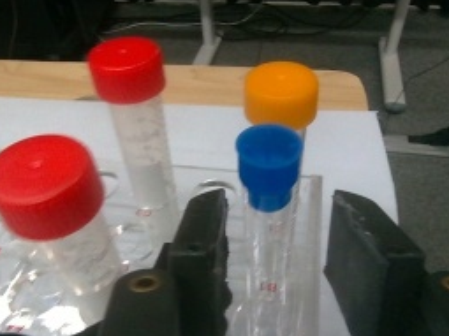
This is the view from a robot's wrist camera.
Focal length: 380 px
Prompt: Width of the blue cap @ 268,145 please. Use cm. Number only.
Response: 1.2

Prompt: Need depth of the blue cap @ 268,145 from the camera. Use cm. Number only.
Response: 7.6

